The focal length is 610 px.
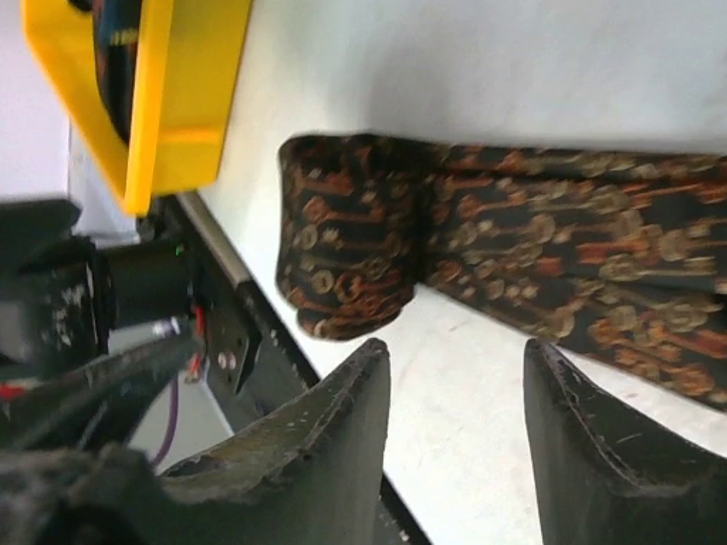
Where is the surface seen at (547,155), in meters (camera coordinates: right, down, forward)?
(0.067, -0.043, 0.216)

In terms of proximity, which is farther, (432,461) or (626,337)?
(432,461)

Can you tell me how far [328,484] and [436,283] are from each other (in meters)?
0.193

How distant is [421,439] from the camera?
311mm

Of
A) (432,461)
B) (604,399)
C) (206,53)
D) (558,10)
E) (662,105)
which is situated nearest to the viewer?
(604,399)

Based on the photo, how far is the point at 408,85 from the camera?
0.902 feet

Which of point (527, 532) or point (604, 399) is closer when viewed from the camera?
point (604, 399)

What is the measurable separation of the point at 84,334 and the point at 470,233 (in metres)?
0.289

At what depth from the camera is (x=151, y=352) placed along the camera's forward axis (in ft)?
0.729

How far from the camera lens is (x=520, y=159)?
22.5 cm

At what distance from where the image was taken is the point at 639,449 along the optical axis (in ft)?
0.245

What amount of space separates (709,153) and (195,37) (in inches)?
11.28

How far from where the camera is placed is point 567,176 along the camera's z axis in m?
0.210

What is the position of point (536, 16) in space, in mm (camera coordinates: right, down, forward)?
(62, -93, 214)

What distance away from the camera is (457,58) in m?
0.248

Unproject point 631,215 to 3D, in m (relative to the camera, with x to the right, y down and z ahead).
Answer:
(0.086, -0.019, 0.186)

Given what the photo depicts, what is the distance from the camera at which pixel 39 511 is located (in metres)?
0.036

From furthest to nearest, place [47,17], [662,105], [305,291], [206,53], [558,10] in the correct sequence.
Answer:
[47,17] > [206,53] > [305,291] > [558,10] > [662,105]

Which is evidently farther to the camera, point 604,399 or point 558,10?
point 558,10

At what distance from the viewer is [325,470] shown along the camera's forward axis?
0.082 meters

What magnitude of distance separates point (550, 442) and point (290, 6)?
30.5cm

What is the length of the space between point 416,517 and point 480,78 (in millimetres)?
227

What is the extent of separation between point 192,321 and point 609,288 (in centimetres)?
36.5
